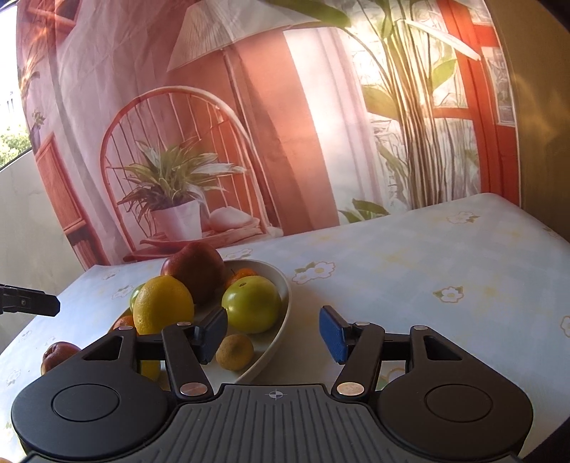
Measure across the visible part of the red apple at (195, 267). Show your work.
Actual size ≈ 5.4 cm
Opposite edges: (177, 252), (218, 287)
Apparent size = √((218 - 177)² + (287 - 252)²) = 54 px
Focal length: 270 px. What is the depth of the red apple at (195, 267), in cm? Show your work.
Depth = focal length × actual size / apparent size = 270 × 5.4 / 54 = 27.0 cm
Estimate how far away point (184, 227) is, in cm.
55.0
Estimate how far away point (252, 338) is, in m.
0.200
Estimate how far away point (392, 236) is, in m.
0.286
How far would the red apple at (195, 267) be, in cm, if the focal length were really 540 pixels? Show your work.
Depth = focal length × actual size / apparent size = 540 × 5.4 / 54 = 54.0 cm
